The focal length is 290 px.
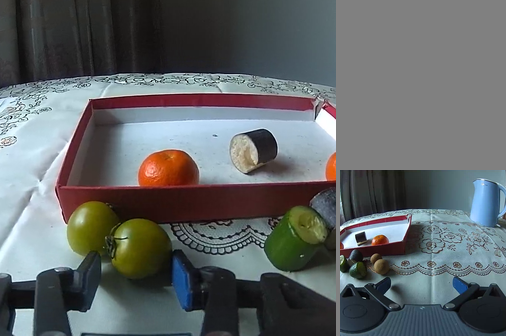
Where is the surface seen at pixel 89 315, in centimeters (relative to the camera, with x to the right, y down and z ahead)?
(-4.0, 7.8, 13.2)

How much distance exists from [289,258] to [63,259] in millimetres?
140

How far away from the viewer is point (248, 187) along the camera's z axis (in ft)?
0.594

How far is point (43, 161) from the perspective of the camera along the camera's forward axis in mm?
270

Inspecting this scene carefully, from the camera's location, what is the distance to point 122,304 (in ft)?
0.458

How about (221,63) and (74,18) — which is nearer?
(74,18)

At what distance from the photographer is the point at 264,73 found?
1.120m

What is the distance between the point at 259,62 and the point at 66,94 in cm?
91.6

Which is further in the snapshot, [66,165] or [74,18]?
[74,18]

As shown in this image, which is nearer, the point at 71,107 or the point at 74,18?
the point at 71,107

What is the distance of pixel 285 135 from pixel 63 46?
683mm

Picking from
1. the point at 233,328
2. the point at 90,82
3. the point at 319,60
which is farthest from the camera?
the point at 319,60

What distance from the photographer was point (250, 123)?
0.344 m

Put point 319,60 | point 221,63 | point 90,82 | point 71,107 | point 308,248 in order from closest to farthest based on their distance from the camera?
point 308,248
point 71,107
point 90,82
point 319,60
point 221,63

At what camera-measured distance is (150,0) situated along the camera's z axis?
112.9 centimetres

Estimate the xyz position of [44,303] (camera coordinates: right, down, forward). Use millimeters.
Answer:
(-35, 39, 70)

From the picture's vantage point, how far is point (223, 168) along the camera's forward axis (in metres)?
0.258

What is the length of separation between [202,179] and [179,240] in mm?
73

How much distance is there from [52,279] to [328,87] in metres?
0.710

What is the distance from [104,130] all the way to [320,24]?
1045mm

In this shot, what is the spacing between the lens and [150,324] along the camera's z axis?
130mm

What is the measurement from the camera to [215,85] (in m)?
0.502

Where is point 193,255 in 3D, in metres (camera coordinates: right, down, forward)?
(0.017, 0.054, 0.172)
